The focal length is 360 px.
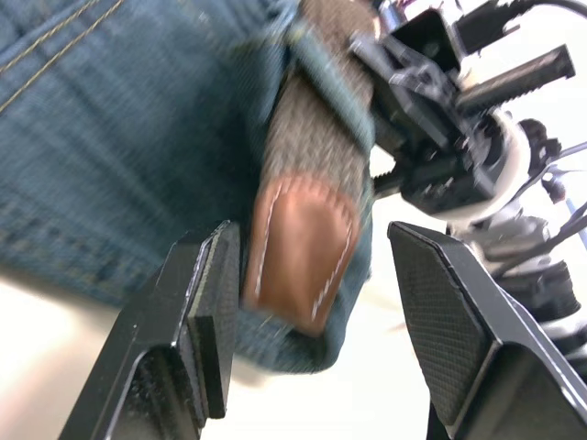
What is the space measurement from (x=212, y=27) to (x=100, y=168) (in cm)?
10.1

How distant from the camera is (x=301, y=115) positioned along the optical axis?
103 millimetres

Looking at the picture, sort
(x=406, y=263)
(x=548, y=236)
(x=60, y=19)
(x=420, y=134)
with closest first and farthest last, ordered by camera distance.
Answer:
1. (x=406, y=263)
2. (x=60, y=19)
3. (x=420, y=134)
4. (x=548, y=236)

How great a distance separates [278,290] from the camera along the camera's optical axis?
0.092 m

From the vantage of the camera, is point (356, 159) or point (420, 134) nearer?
point (356, 159)

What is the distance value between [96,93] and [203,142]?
0.040m

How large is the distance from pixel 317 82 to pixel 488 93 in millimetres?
91

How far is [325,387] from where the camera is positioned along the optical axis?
0.176 metres

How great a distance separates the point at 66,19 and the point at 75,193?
5.7 centimetres

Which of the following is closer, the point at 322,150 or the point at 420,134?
the point at 322,150

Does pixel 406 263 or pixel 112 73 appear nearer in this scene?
pixel 406 263

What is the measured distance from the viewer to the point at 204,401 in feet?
0.213

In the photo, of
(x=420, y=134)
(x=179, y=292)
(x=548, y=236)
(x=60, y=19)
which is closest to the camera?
(x=179, y=292)

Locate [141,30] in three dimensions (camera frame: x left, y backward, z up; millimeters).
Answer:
(55, -131, 69)

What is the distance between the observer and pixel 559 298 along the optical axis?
0.850ft

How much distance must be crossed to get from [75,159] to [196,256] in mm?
56

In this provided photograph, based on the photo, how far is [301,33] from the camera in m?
0.101

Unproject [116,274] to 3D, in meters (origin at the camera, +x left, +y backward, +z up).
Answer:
(0.047, -0.097, -0.016)

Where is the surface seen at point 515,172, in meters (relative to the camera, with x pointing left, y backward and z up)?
(-0.105, -0.164, 0.021)

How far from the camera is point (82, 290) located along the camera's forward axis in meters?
0.091

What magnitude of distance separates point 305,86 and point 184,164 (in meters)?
0.053

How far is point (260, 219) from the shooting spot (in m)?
0.093

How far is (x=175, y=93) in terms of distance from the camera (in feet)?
0.436
